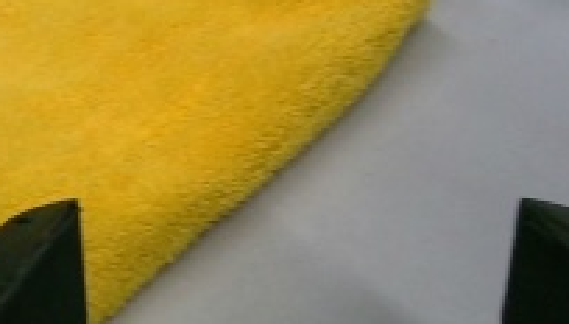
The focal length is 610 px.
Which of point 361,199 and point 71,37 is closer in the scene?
point 361,199

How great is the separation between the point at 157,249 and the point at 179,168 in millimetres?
21

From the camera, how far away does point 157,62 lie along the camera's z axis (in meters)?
0.18

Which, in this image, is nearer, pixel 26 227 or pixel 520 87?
pixel 26 227

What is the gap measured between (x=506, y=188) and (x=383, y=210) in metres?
0.03

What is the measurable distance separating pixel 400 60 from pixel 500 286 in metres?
0.08

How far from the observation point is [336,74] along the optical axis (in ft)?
0.54

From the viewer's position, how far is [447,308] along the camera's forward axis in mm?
140

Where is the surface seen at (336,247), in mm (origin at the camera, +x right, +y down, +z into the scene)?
(13, 21, 152)

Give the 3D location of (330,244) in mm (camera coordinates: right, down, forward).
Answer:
(11, 21, 152)

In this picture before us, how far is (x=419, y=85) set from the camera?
7.08 inches

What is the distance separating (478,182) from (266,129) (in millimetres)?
56

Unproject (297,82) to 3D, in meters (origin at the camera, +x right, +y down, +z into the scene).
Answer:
(0.003, -0.021, 0.163)

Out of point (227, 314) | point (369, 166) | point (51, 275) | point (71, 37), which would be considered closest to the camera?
point (51, 275)

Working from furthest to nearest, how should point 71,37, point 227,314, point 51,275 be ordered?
point 71,37 > point 227,314 > point 51,275

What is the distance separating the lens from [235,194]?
15.4 cm

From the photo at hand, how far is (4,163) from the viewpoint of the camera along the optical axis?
0.510 feet

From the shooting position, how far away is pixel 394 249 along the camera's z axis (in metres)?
0.15

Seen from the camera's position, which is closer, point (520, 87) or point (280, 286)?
point (280, 286)

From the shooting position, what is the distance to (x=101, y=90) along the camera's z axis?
0.565 feet

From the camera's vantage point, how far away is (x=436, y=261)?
0.482 ft

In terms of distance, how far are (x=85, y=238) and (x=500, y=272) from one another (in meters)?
0.10

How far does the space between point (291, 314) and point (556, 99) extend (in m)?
0.10
